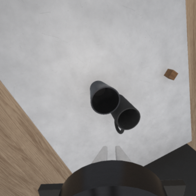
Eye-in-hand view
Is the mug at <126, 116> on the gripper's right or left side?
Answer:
Confirmed: right.
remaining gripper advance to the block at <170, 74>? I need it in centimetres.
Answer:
28.0cm more.
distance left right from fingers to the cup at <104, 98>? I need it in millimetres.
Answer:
18mm to the left or so.
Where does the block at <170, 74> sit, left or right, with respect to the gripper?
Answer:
That's right.
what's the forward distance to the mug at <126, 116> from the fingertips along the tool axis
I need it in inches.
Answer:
Approximately 8.7in.
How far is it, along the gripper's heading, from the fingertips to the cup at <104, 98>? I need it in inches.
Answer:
Roughly 8.8in ahead of the tips.
